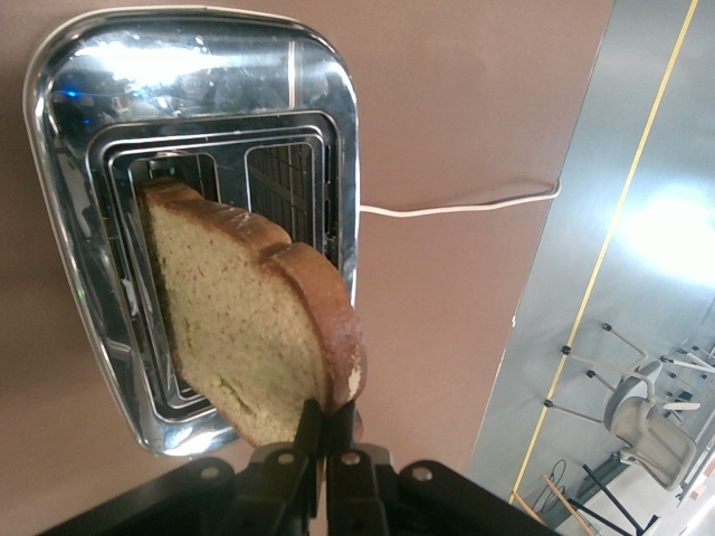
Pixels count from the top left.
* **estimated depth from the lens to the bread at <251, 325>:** 16 centimeters
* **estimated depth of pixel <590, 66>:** 62 centimeters
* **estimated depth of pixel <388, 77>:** 45 centimeters
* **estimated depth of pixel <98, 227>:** 19 centimeters
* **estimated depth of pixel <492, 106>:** 55 centimeters
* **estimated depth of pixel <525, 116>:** 59 centimeters
